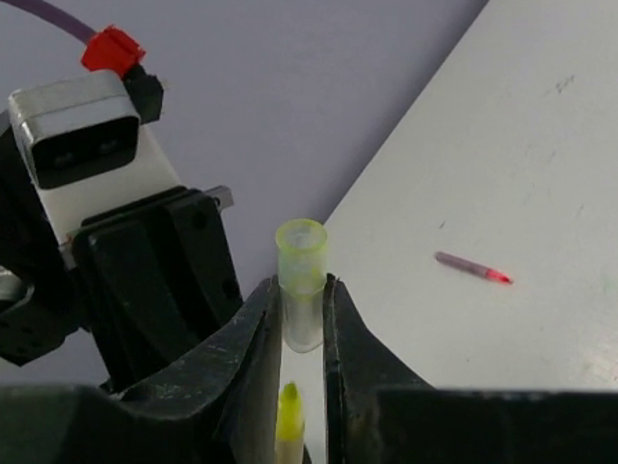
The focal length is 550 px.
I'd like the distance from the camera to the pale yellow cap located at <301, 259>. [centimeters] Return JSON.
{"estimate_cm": 13.2}
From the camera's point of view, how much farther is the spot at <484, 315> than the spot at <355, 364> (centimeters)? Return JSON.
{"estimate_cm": 44.9}
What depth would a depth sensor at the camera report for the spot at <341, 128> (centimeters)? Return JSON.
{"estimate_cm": 83.2}
